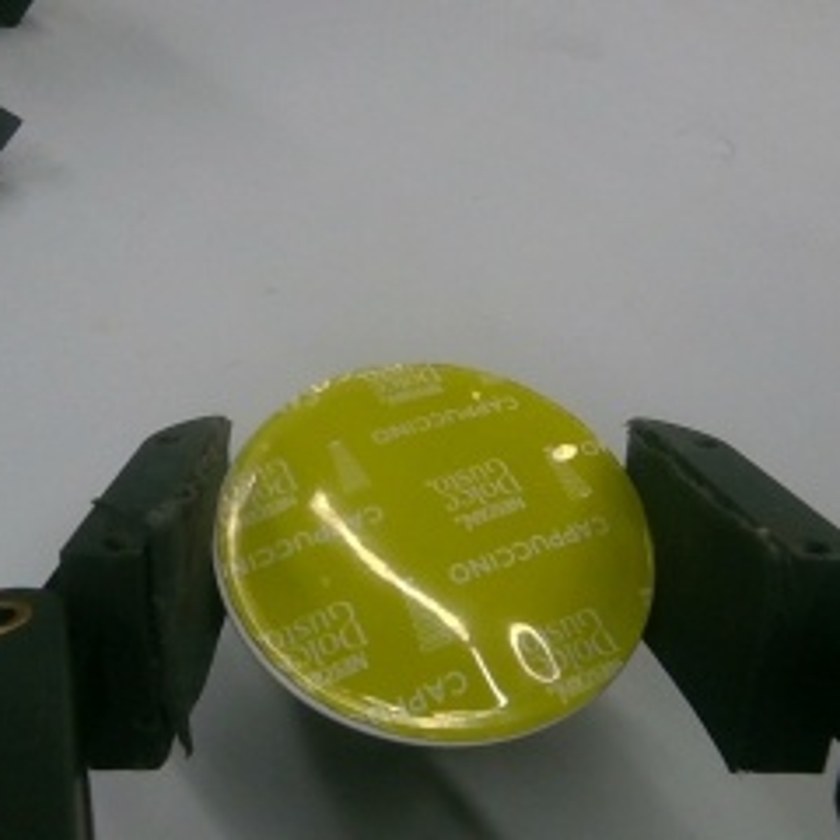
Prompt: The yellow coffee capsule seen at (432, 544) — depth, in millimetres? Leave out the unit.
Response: 76

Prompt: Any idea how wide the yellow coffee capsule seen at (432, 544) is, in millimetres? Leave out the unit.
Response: 44

